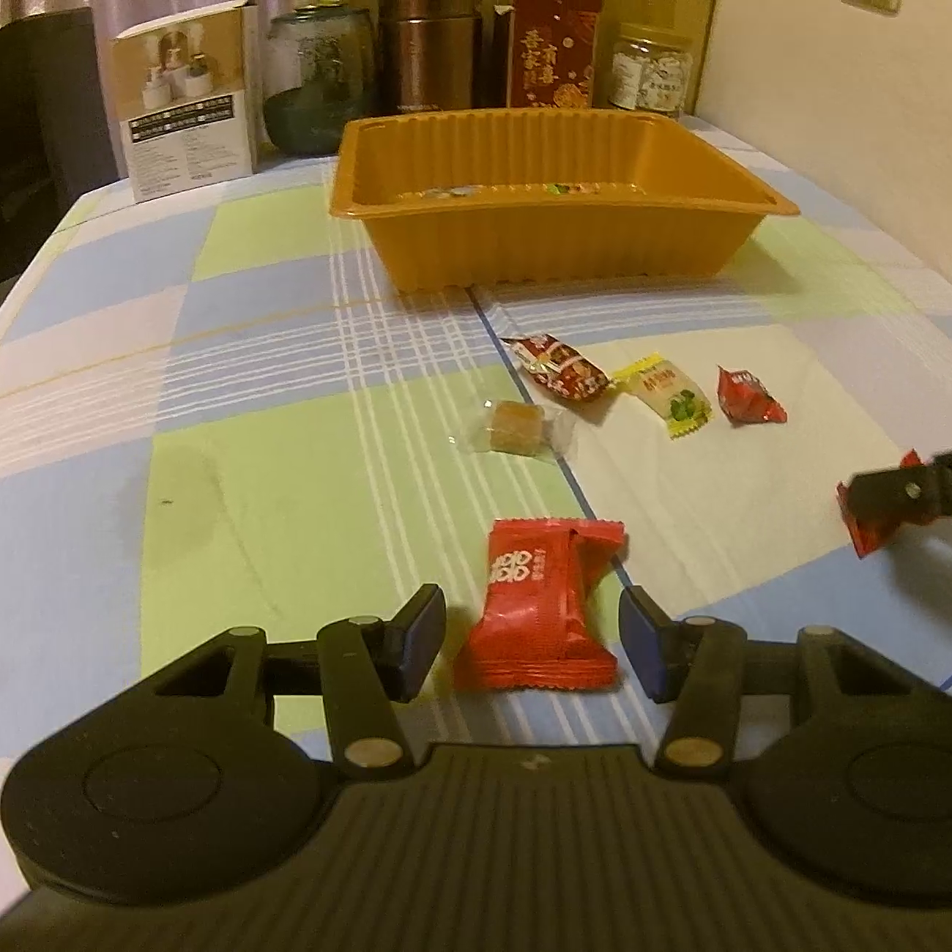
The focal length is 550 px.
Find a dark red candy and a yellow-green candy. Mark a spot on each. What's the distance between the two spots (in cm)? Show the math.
Dark red candy: at (564, 365), depth ≈ 23.3 cm
Yellow-green candy: at (669, 395), depth ≈ 23.3 cm
Offset in the image plane ≈ 4.8 cm
Depth offset = 23.3 - 23.3 = 0.0 cm
Total distance = √(offset in the image plane² + depth offset²) = √(4.8² + 0.0²) = 4.8 cm
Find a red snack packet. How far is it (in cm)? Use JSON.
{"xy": [538, 608], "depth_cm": 15.4}
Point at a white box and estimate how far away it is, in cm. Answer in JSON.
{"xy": [189, 96], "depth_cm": 34.1}
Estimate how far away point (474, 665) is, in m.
0.154
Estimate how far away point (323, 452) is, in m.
0.215
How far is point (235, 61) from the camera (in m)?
0.337
